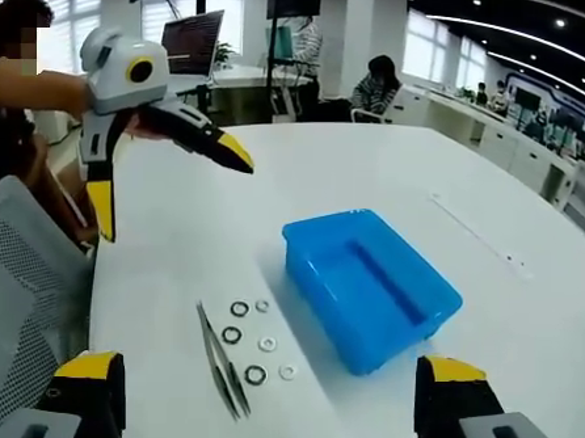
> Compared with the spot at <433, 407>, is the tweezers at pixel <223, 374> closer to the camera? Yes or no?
no
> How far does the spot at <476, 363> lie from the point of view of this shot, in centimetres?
The distance between the lens and the spot at <476, 363> is 21.5 centimetres.
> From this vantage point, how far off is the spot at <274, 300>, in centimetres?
The spot at <274, 300> is at a depth of 27.3 centimetres.
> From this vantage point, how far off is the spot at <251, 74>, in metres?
In camera coordinates, the spot at <251, 74> has a depth of 2.352 metres.
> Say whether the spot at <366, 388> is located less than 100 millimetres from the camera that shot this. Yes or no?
no
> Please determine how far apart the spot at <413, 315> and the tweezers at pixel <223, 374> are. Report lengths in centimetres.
The distance of the spot at <413, 315> from the tweezers at pixel <223, 374> is about 20.1 centimetres.
